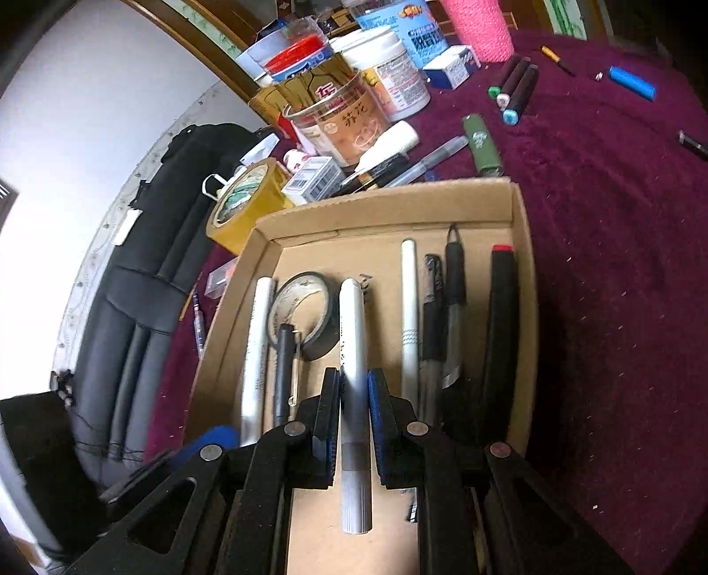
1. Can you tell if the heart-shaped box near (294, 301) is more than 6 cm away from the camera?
Heart-shaped box not found.
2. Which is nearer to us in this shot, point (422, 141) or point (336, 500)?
Point (336, 500).
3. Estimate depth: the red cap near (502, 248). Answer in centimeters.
12.6 cm.
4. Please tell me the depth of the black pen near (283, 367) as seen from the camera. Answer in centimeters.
15.0 cm.
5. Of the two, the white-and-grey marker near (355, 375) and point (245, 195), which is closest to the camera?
The white-and-grey marker near (355, 375).
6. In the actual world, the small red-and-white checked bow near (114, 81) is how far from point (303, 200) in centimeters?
Not in the image.
